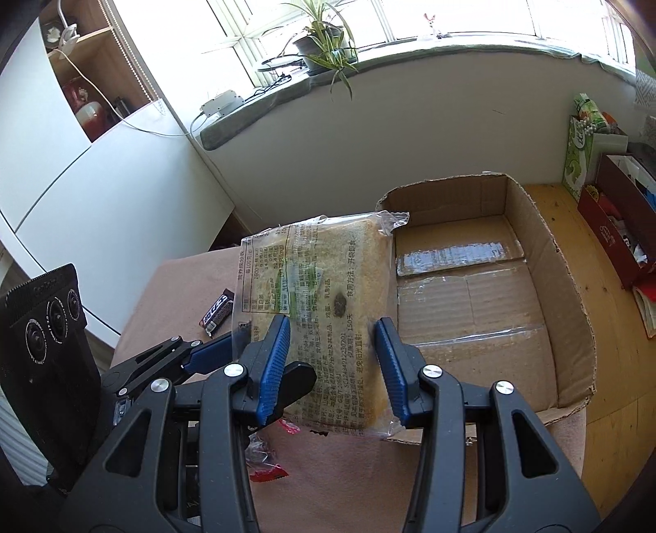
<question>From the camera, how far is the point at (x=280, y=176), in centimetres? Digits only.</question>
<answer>76.2</answer>
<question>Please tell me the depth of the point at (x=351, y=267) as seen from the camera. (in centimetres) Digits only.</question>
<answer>11.3</answer>
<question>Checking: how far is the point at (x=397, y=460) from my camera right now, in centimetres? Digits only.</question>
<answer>15.5</answer>
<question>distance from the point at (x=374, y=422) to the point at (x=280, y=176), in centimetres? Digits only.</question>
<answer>76.5</answer>
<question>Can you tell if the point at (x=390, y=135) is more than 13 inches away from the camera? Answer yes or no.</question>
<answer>yes</answer>
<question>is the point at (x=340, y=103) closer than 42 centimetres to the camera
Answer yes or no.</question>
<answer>no</answer>
